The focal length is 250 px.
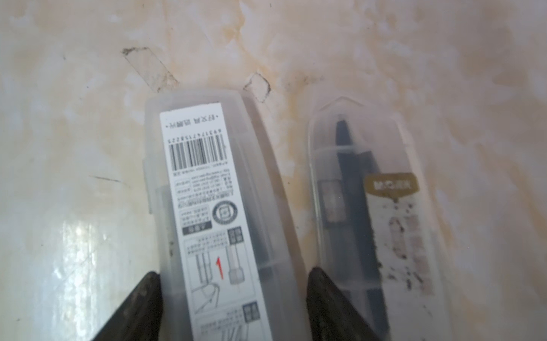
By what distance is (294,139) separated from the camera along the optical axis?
11.8 cm

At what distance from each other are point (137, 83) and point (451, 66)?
0.16m

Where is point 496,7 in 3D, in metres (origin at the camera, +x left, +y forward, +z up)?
(-0.129, 0.162, 0.090)

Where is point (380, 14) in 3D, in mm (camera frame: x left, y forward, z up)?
(-58, 143, 81)

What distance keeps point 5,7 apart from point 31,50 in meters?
0.03

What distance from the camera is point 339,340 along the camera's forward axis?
76 mm

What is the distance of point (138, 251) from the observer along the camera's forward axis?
0.310 feet

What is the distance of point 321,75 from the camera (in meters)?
0.13

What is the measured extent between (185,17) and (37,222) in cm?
10.6

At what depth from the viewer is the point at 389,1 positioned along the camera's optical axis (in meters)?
0.15

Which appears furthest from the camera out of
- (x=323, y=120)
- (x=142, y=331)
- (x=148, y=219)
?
(x=323, y=120)

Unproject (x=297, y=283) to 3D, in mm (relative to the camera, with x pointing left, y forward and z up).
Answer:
(-8, 102, -39)

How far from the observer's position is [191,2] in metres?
0.12

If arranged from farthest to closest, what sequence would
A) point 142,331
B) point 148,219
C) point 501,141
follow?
1. point 501,141
2. point 148,219
3. point 142,331

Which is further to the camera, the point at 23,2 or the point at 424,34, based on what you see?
the point at 424,34

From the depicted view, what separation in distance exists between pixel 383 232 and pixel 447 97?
3.31 inches

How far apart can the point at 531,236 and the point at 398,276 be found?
0.08 meters

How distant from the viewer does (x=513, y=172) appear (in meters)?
0.14

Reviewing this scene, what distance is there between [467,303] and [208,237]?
11.0cm

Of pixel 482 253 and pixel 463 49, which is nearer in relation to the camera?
pixel 482 253

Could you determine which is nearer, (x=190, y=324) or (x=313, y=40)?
(x=190, y=324)

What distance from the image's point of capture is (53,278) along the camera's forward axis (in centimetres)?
8.6

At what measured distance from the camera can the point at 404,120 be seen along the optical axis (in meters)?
0.13
